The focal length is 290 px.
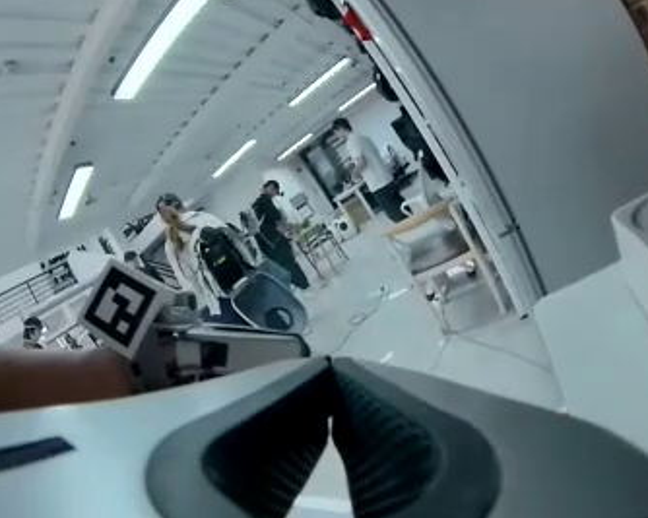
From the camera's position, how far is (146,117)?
9.219 feet

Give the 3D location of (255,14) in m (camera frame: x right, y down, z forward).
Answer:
(-0.725, -2.395, 2.259)

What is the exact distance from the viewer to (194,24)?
195.8 cm

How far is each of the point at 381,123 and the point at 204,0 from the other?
269.9cm

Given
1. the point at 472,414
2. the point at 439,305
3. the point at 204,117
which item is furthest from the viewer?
the point at 204,117

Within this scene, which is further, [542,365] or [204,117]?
[204,117]

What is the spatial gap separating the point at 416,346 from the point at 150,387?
5.356 ft

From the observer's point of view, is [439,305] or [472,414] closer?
[472,414]

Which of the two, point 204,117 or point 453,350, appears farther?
point 204,117

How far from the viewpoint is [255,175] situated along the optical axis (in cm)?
376.5

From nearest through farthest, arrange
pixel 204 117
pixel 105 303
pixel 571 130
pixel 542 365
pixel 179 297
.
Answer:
pixel 105 303 → pixel 179 297 → pixel 571 130 → pixel 542 365 → pixel 204 117

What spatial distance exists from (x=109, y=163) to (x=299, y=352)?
4.140m

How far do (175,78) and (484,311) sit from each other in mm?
3445

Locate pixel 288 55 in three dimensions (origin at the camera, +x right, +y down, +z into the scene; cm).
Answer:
(-49.0, -257.9, 316.0)

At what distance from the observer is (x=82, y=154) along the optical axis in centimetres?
259.6

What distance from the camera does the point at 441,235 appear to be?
1.616 meters

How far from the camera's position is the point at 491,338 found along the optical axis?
51.41 inches

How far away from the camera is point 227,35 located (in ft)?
7.731

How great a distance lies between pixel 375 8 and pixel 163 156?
4.071 meters

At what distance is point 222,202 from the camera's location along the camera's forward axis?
393.9cm

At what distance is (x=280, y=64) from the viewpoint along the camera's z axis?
10.502ft

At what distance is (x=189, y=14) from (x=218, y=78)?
5.607 ft

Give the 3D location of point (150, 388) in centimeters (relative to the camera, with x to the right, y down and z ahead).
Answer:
(-14.2, 11.0, 21.9)
